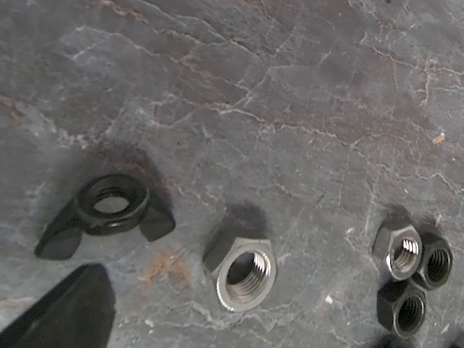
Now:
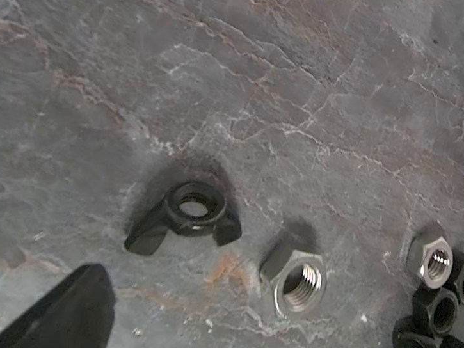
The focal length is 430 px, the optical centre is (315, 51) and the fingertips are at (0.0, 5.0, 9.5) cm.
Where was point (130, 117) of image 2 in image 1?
[30, 112]
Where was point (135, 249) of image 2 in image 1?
[47, 254]
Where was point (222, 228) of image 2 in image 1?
[147, 222]
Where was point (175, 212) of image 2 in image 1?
[85, 211]
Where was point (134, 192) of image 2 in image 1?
[44, 193]
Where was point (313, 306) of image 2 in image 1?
[268, 293]
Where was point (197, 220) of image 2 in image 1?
[111, 217]
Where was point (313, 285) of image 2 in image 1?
[263, 272]
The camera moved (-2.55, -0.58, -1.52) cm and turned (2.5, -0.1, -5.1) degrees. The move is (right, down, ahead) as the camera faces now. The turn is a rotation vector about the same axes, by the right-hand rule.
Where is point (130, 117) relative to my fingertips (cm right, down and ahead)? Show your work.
In image 1: (30, 112)
Lens distortion: small
With the camera's turn undone = (30, 112) rotated by (-2.5, 0.1, 5.1) degrees = (24, 105)
Parallax in x = 24 - 130 = -106 px
Pixels from centre = 24 - 315 = -291 px
Depth = (focal length * move right - pixels from centre * move ahead) / parallax = (430 * (-2.55) - (-291) * (-1.52)) / (-106) = (-1096.5 - 442.32) / (-106) = -1538.82 / (-106) = 14.5 cm
Right of the camera = (x - centre x) * depth / focal length = (130 - 315) * 14.5 / 430 = -6.2 cm
Down from the camera = (y - centre y) * depth / focal length = (117 - 51) * 14.5 / 430 = 2.2 cm
Offset = (right, down, depth) - fingertips = (-6.2, 2.2, 14.5) - (0.0, 5.0, 9.5) = (-6.2, -2.8, 5.0) cm
Between the fingers? no
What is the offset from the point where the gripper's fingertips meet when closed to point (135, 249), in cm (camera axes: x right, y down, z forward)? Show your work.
In image 1: (47, 254)
Lens distortion: small
With the camera's turn undone = (47, 254) rotated by (-2.5, 0.1, 5.1) degrees = (24, 252)
Parallax in x = 24 - 135 = -111 px
Pixels from centre = 24 - 315 = -291 px
Depth = (focal length * move right - pixels from centre * move ahead) / parallax = (430 * (-2.55) - (-291) * (-1.52)) / (-111) = (-1096.5 - 442.32) / (-111) = -1538.82 / (-111) = 13.9 cm
Right of the camera ~ -5.9 cm
Down from the camera ~ 6.0 cm
Offset = (right, down, depth) - fingertips = (-5.9, 6.0, 13.9) - (0.0, 5.0, 9.5) = (-5.9, 1.0, 4.4) cm
Between the fingers? no
